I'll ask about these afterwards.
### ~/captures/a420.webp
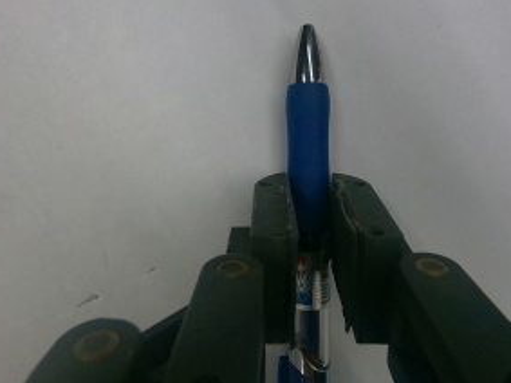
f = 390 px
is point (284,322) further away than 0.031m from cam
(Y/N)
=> Y
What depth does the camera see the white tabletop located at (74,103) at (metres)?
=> 0.108m
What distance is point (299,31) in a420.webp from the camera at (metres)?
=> 0.109m
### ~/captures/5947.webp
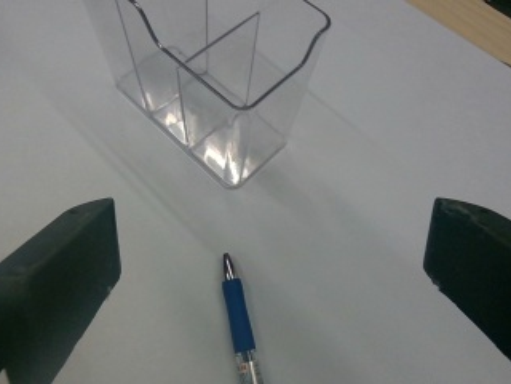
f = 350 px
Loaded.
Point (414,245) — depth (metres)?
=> 0.227m
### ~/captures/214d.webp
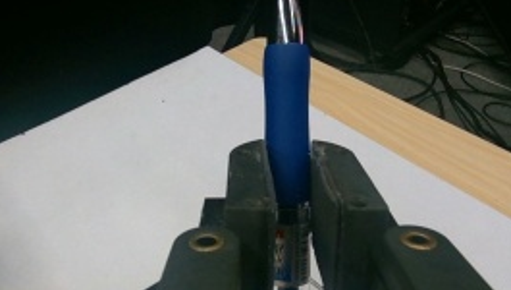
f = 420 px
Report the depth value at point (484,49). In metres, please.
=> 1.737m
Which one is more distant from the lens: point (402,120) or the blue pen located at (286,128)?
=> point (402,120)
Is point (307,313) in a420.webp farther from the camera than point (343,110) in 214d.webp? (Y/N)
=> N
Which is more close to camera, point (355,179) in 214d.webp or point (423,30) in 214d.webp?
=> point (355,179) in 214d.webp
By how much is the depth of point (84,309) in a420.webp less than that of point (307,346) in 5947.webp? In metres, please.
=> 0.084m
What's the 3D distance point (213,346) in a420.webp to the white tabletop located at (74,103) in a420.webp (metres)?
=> 0.082m
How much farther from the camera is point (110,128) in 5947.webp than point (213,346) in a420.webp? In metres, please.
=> 0.187m
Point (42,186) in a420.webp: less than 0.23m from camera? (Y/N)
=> Y
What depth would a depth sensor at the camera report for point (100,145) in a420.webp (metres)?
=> 0.109m
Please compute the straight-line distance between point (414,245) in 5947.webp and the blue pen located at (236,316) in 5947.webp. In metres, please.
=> 0.123m
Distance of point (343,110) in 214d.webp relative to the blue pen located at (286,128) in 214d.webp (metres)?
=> 0.376m
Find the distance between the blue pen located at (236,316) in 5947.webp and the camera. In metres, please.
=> 0.189m
